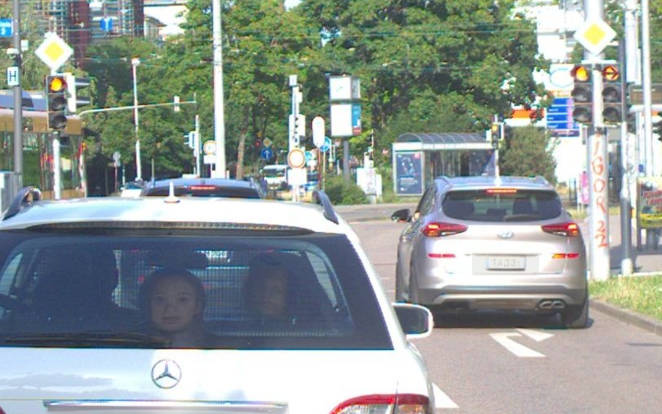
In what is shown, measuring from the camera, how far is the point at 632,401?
20144 mm

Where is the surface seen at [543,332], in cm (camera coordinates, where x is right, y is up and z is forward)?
(219, -128, 2907)

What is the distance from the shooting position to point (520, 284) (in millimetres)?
29387

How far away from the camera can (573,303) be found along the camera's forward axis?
29.9 metres

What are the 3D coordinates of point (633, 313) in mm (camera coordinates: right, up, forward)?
(3515, -1234, 32744)

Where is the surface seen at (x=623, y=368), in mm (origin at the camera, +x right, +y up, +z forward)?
(2479, -1357, 23884)

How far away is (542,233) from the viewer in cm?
2936

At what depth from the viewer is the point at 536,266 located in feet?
96.4

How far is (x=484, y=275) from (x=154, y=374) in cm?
2132

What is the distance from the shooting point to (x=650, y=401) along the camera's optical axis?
66.0 ft

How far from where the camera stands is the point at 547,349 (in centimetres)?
2630

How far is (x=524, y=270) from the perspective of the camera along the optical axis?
29388 mm

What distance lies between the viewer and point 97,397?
8118mm
